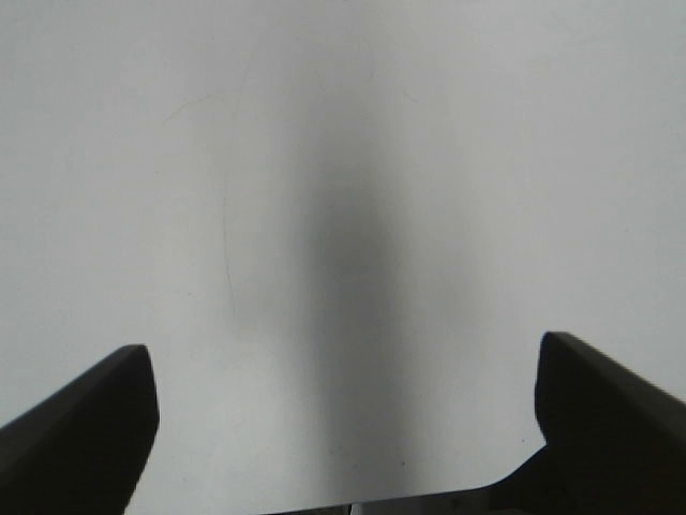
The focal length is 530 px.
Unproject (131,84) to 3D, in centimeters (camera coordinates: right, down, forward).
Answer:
(-12.1, -8.6, 30.7)

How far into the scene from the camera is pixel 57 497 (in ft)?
0.270

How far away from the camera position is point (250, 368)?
0.305 metres

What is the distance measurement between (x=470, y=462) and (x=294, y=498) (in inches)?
4.09

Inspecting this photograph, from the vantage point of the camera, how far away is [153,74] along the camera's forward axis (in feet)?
1.012

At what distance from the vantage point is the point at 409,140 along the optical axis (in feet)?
1.052

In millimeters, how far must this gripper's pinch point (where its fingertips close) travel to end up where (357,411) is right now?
201

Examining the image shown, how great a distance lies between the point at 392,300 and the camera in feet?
1.031

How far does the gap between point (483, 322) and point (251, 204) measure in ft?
0.510

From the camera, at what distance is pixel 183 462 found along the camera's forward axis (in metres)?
0.299

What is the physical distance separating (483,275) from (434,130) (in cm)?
9.3

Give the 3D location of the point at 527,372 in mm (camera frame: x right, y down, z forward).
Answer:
(112, 83, 319)

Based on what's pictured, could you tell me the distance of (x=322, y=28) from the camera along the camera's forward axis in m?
0.319

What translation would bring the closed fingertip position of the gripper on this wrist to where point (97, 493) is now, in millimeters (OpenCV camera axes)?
(-43, 14, -26)

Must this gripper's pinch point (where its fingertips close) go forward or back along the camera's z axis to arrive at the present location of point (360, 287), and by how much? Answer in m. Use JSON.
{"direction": "forward", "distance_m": 0.192}

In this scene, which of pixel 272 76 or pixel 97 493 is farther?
pixel 272 76

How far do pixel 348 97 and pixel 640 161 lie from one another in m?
0.186

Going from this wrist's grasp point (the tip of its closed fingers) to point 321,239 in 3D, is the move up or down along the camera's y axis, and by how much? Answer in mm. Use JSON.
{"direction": "up", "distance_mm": 29}

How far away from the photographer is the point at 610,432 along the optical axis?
9.2cm

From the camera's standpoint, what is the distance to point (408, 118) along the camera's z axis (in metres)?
0.321

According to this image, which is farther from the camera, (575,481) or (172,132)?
(172,132)

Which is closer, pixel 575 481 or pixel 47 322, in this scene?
pixel 575 481

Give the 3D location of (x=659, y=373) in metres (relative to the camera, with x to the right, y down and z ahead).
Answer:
(0.195, 0.085, 0.327)

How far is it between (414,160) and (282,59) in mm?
99

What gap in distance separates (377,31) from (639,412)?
0.927ft
